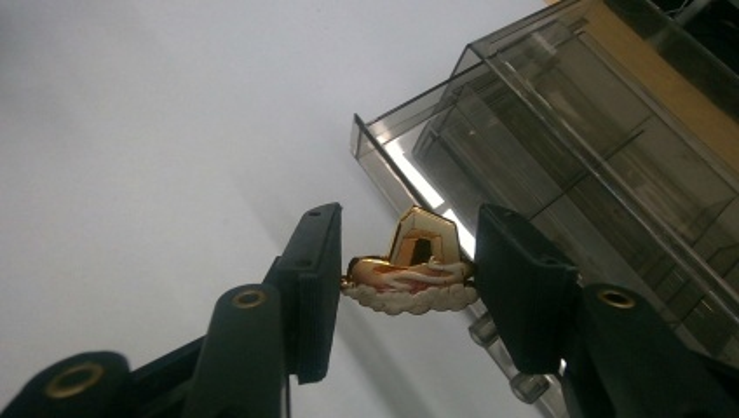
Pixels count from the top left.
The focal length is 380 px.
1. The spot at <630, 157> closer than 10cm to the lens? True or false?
False.
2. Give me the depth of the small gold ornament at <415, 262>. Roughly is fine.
10cm.
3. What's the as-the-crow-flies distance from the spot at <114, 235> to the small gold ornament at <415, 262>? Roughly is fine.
20cm.
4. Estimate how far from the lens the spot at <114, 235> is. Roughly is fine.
22cm.
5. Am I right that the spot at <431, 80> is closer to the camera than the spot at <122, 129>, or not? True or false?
False.
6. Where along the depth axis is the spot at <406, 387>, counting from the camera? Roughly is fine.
21cm.
